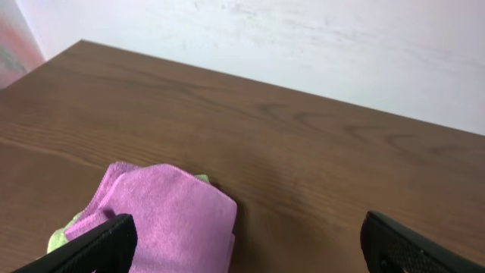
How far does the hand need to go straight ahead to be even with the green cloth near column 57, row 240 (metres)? Approximately 0.126 metres
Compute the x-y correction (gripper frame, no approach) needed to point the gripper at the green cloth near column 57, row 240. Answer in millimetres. 213 millimetres left, then 156 millimetres down
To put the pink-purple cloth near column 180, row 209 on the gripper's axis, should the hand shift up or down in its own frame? Down
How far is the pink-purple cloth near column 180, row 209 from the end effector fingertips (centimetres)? Approximately 18.3 centimetres
